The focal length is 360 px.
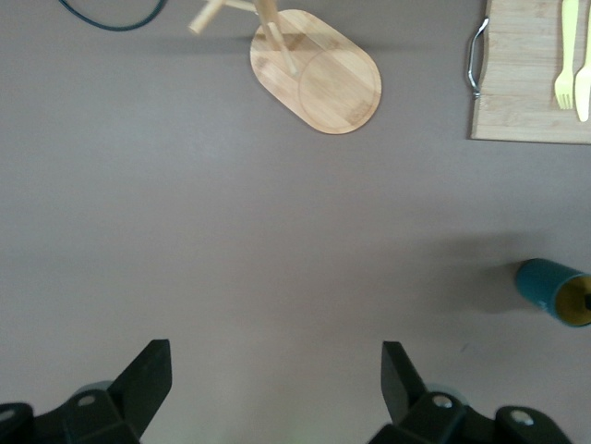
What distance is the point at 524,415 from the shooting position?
9.4 centimetres

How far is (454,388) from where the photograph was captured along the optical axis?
644mm

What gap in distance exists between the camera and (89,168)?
1.956 feet

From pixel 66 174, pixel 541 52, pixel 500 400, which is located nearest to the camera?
pixel 541 52

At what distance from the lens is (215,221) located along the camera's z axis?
0.60m

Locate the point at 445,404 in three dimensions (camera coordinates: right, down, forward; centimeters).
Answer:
(4.2, 5.1, 10.2)

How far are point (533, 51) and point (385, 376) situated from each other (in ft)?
1.97

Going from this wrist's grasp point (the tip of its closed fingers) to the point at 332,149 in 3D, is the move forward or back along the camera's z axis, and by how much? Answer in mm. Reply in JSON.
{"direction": "forward", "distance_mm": 417}

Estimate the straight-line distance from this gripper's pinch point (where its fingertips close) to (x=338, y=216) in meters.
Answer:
0.45

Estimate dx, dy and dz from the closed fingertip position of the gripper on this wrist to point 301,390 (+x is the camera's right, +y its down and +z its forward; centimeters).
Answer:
(1.6, 23.9, 48.8)

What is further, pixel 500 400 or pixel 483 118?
pixel 500 400

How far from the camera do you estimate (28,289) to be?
24.94 inches

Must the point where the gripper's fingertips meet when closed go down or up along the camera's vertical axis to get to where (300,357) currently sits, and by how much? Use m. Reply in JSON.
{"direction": "down", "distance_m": 0.174}

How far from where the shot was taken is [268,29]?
46.2 centimetres

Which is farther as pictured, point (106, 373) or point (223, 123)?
point (106, 373)

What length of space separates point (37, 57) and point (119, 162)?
0.20 meters

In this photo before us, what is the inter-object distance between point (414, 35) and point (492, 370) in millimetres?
585

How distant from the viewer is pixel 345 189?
0.59m

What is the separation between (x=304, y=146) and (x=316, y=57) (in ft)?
0.45

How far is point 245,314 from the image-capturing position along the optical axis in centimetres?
63.1

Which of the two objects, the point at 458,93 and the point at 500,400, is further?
the point at 500,400

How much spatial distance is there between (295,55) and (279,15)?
62 mm

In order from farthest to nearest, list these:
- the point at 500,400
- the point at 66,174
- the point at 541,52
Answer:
the point at 500,400
the point at 66,174
the point at 541,52

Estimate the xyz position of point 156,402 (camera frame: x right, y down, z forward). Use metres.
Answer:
(-0.054, 0.067, 0.135)

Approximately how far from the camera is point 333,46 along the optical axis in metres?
0.55

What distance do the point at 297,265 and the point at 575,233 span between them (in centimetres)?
47.0

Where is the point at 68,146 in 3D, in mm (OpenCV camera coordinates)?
(-382, -132, 591)
